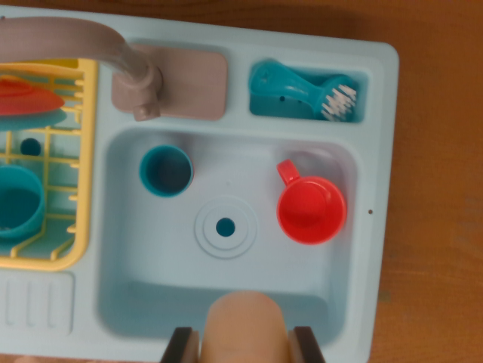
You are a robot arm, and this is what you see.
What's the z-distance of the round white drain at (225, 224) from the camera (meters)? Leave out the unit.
0.433
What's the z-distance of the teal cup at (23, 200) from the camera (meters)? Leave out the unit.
0.413
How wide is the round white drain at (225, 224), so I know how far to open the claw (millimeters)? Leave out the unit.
58
